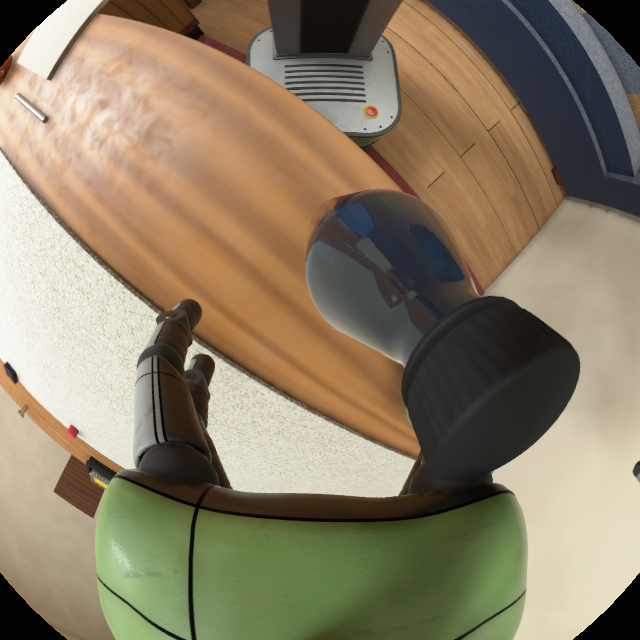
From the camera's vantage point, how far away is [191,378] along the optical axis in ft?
0.383

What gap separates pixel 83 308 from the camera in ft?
0.756

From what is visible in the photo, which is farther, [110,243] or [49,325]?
[49,325]

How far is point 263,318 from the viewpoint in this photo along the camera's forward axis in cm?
26.5

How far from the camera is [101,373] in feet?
0.945

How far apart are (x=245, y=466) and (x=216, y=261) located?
0.396m

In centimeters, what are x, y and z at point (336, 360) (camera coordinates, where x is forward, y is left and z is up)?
(29.8, -2.0, -5.0)

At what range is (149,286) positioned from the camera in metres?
0.237

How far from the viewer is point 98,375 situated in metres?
0.290

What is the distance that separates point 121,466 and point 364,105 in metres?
1.292

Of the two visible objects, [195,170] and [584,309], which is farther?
[584,309]

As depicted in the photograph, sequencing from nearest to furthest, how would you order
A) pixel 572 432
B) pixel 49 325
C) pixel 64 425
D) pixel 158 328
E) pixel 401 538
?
1. pixel 401 538
2. pixel 158 328
3. pixel 49 325
4. pixel 64 425
5. pixel 572 432

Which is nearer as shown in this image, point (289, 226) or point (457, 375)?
point (457, 375)

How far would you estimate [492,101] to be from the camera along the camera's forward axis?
2.011ft

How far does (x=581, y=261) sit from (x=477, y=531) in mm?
1360

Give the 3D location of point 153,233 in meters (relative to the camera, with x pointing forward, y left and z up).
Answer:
(0.209, 0.177, 0.092)

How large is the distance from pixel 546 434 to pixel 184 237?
104.9 cm

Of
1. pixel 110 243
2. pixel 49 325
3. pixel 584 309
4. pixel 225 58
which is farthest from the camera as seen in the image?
pixel 584 309

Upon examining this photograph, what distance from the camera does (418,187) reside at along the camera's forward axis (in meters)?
0.863

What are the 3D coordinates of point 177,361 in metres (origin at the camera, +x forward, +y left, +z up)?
(0.077, 0.051, -0.015)

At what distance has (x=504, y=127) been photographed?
2.215 feet

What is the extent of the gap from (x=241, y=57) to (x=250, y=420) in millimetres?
1228

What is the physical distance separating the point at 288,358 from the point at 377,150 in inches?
35.73
